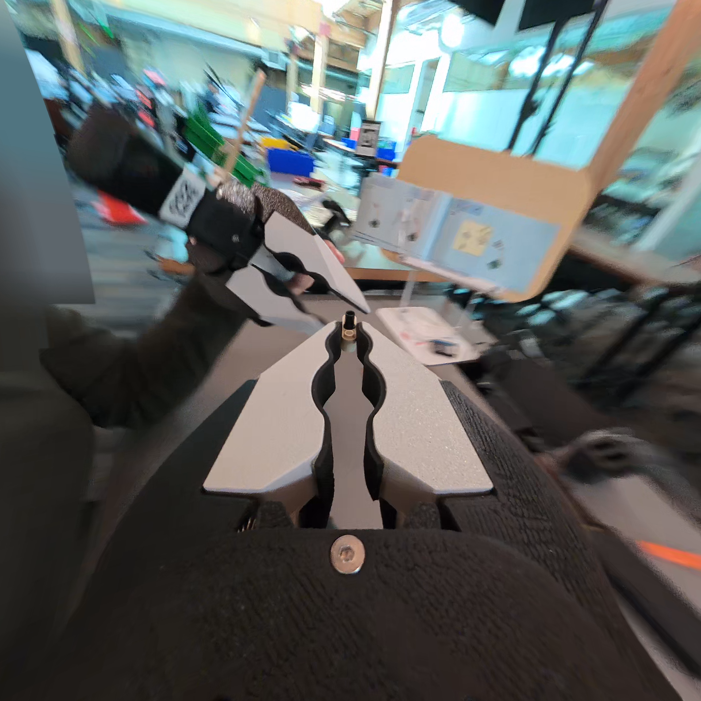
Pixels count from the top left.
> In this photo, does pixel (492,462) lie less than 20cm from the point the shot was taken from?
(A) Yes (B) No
(A) Yes
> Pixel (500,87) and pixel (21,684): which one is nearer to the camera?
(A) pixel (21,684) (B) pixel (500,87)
(A) pixel (21,684)
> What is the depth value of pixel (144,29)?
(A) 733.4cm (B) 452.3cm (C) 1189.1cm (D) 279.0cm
(B) 452.3cm
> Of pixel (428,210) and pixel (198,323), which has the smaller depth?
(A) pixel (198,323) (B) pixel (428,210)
(A) pixel (198,323)
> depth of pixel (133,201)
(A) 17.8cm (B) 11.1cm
(A) 17.8cm
